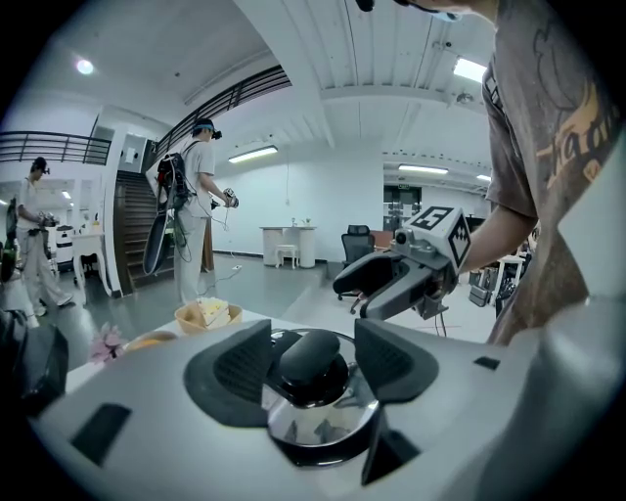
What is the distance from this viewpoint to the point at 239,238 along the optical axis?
3522 mm

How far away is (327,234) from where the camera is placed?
2924 millimetres

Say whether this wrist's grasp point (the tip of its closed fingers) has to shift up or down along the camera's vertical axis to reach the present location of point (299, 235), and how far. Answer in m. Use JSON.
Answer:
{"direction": "up", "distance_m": 0.304}

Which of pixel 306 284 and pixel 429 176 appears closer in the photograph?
pixel 306 284

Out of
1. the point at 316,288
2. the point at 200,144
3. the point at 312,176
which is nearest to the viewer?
the point at 200,144

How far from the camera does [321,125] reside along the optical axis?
7.183ft

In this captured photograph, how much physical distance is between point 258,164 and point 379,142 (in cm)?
271.6

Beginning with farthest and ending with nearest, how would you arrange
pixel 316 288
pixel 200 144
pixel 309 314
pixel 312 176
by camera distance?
1. pixel 312 176
2. pixel 316 288
3. pixel 309 314
4. pixel 200 144

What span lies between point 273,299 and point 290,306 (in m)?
0.238

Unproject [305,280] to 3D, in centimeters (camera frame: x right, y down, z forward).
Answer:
(-11.7, 45.6, 210.4)

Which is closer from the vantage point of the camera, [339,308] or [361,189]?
[339,308]

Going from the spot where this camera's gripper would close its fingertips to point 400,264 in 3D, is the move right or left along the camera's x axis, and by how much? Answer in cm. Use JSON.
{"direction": "right", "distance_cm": 11.2}

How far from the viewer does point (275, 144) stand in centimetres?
279.0

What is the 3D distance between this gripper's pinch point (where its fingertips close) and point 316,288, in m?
2.133

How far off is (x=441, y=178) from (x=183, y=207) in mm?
5517

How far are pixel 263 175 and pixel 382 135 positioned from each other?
8.837 ft

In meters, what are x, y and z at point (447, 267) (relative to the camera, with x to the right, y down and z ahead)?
(0.160, 0.022, 0.140)

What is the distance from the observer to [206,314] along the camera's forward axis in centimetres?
25.7

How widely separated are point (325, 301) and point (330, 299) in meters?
0.088

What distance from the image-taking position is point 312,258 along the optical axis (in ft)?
8.870

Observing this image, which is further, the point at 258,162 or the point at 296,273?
the point at 258,162

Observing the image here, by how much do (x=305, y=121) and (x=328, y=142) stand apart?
0.724 metres

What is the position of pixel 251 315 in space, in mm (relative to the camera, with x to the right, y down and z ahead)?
(-180, 194, 389)

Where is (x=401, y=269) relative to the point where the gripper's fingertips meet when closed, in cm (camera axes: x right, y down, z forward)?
(11.4, -2.5, 7.5)

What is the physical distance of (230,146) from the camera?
2.628 metres

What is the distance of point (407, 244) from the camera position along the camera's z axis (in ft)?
0.626

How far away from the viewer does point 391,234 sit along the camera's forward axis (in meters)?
2.386
